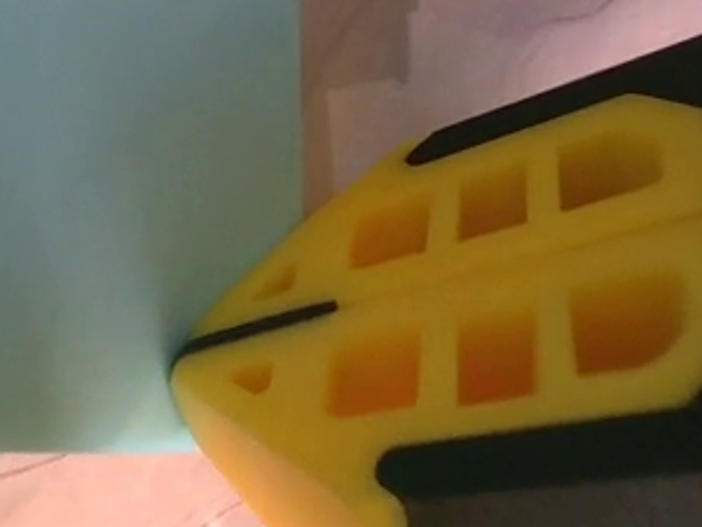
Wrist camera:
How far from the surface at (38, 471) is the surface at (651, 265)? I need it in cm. 6.8 centimeters.
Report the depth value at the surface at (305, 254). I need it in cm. 11.0 centimeters.
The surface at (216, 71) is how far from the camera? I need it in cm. 9.3 centimeters.
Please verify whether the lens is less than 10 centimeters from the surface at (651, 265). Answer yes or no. Yes.
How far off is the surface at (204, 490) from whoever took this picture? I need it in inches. 5.2 inches.
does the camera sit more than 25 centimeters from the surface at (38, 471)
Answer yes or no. No.
